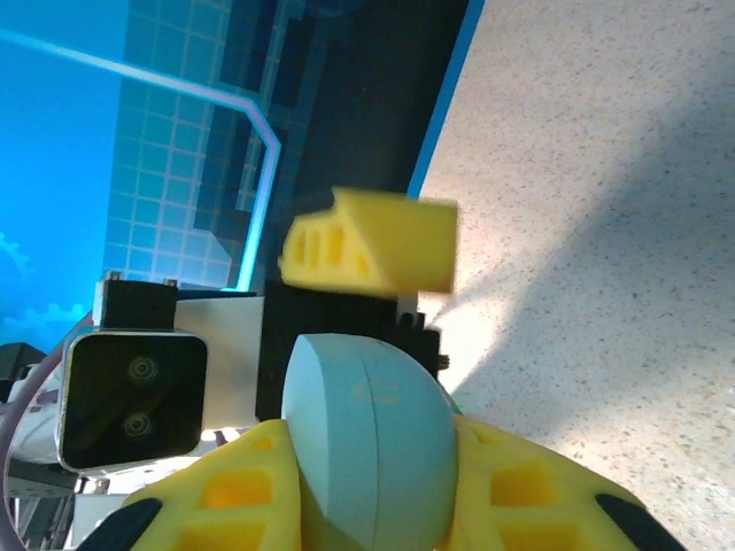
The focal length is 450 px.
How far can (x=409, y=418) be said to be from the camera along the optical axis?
7.8cm

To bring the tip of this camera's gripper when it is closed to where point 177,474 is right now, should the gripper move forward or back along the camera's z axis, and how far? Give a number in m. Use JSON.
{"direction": "back", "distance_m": 0.022}

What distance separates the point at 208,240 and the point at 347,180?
0.225m

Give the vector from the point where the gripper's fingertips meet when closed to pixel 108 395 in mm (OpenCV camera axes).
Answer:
(-80, 0, 42)

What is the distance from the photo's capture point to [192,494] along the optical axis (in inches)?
2.77

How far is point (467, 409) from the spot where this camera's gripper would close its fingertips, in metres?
0.392

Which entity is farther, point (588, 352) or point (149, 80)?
point (149, 80)

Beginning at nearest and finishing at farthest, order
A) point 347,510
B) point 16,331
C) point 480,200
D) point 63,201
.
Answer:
point 347,510 < point 480,200 < point 63,201 < point 16,331

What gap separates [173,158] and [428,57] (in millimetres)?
385

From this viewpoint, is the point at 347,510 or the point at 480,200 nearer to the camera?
the point at 347,510

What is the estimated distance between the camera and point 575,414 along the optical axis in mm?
337

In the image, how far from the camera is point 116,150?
22.87 inches

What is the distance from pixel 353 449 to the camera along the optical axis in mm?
72

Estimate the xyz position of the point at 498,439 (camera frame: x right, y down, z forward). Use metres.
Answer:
(0.024, 0.029, 0.081)

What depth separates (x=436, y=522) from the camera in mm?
74

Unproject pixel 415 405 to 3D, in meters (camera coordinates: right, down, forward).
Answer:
(0.008, 0.022, 0.080)

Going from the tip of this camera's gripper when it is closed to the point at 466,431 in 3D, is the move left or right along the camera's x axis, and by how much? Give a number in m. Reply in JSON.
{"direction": "right", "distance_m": 0.017}

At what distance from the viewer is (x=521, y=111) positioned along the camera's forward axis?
460 mm

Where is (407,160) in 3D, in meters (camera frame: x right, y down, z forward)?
(0.059, -0.186, 0.697)

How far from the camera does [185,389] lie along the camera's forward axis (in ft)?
0.482

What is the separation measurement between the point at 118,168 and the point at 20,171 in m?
0.113

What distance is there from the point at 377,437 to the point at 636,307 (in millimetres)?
295

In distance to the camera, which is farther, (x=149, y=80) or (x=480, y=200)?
(x=149, y=80)

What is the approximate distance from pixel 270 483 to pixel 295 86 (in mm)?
620

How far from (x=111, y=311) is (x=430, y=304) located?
1.483 ft

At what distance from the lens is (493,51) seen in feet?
1.742

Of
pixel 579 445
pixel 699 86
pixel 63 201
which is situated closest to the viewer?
pixel 699 86
